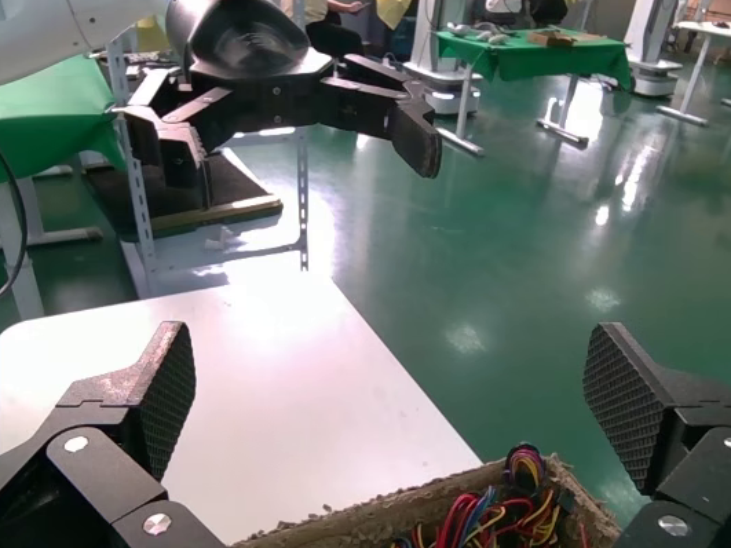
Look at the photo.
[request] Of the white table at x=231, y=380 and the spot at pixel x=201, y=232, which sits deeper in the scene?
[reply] Looks like the spot at pixel x=201, y=232.
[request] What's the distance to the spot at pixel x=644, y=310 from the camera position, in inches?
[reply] 94.1 in, roughly.
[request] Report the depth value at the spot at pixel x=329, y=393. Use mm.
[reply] It's about 846 mm away.
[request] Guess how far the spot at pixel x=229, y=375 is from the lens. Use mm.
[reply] I'd estimate 868 mm.
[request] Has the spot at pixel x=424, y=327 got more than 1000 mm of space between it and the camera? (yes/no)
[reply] yes
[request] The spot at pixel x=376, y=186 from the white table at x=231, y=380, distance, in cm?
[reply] Close to 248.2 cm.
